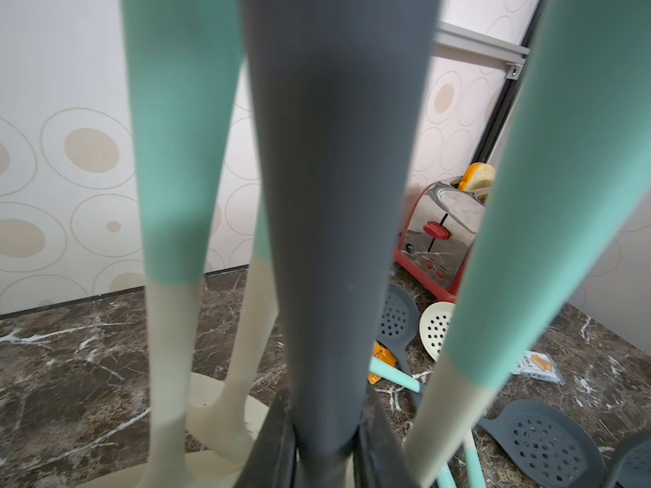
Query: What depth would a depth sensor at the camera report for the spot at pixel (396, 409) in centimetres? Number only.
Result: 36.8
Query: distance from camera to the spot at pixel (296, 405) in centimetres? Number only.
Result: 6.5
Query: So how far away from us is the spot at pixel (400, 427) in this picture in centimetres? Number only.
Result: 35.2
Query: From the camera's point of view, is the spot at pixel (88, 73) or the spot at pixel (634, 337) farther away?
Result: spot at pixel (634, 337)
Query: Please tell me the depth of the spot at pixel (536, 458) as seen from the camera. I need it in centimetres. Number only.
Result: 33.8
